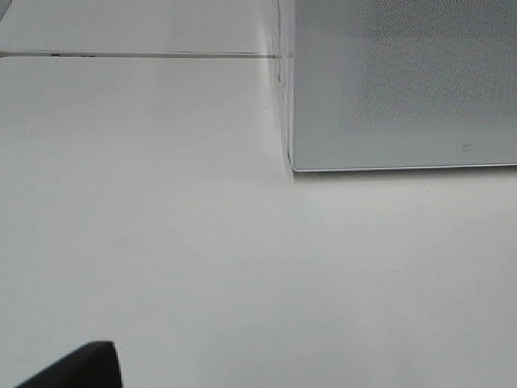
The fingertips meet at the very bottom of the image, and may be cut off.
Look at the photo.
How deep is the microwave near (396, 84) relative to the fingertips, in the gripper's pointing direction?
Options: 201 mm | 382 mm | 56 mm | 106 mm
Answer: 382 mm
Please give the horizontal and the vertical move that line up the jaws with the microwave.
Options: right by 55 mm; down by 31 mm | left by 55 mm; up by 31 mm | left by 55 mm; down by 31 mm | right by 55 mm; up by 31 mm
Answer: right by 55 mm; up by 31 mm
